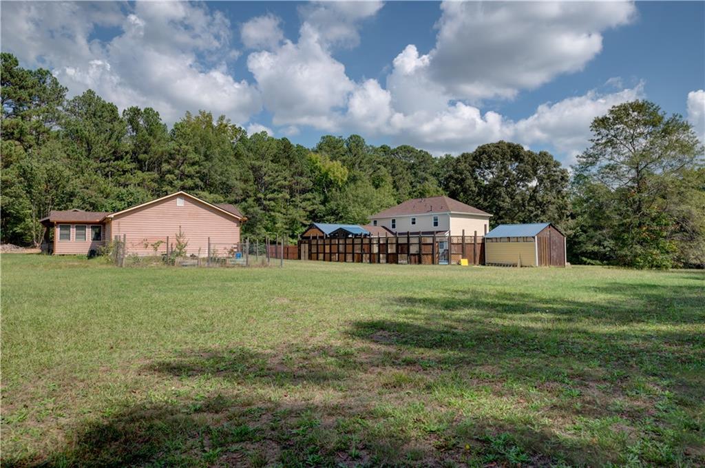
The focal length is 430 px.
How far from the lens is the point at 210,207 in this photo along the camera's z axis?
29.2 metres

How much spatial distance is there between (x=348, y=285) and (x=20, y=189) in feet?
120

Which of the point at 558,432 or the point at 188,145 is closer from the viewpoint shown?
the point at 558,432

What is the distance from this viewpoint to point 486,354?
5.51m

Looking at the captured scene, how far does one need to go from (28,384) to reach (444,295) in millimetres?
9035

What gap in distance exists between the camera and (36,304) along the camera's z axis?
8953 millimetres

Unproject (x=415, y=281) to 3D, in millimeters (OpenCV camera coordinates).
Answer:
(2268, 1710, 15492)

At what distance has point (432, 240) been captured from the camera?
31891 mm

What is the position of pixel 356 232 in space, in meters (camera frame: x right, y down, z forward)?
(0.42, -0.13, 40.69)

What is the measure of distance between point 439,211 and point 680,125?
61.3 ft

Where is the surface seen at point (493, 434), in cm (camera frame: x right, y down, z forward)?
(106, 151, 323)

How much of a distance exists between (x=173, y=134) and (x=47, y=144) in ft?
47.7

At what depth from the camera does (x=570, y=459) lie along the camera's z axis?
2873 millimetres

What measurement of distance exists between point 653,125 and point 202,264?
1252 inches

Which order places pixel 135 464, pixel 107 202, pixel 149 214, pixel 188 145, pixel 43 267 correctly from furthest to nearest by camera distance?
pixel 188 145 → pixel 107 202 → pixel 149 214 → pixel 43 267 → pixel 135 464

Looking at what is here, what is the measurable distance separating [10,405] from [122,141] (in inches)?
2056

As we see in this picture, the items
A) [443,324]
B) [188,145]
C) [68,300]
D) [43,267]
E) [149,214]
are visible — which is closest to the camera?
[443,324]

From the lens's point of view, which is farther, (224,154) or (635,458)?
(224,154)

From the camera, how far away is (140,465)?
2846mm

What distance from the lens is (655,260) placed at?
29.1 meters

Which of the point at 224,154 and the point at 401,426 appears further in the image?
the point at 224,154

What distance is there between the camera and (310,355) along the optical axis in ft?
18.0

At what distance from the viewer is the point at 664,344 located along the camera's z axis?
20.0ft
